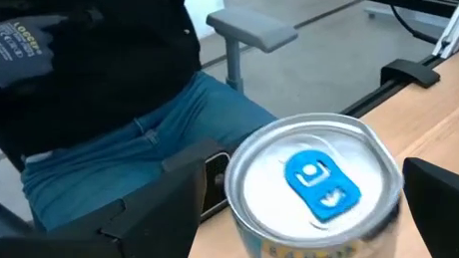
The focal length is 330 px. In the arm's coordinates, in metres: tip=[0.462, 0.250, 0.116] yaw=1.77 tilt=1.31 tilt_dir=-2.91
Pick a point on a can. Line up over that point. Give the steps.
Can: pixel (314, 176)
Going straight down, the gripper lands at: (309, 169)
Gap right in the picture ~ 0.001 m
Gap up in the picture ~ -0.011 m
Picture right, in the arm's axes = (cos(yaw), sin(yaw)) = (cos(1.77), sin(1.77)) = (-0.198, 0.980)
Picture up, in the arm's axes = (-sin(yaw), cos(yaw)) = (-0.980, -0.198)
Move = gap right * picture right + gap up * picture up = 0.001 * (-0.198, 0.980) + (-0.011) * (-0.980, -0.198) = (0.011, 0.003) m
Goal = tip + move = (0.462, 0.250) + (0.011, 0.003) = (0.473, 0.253) m
Distance to move = sqrt(0.011**2 + 0.003**2) = 0.011 m
Lined up before moving (within 0.02 m)? 0.011 < 0.02, so yes
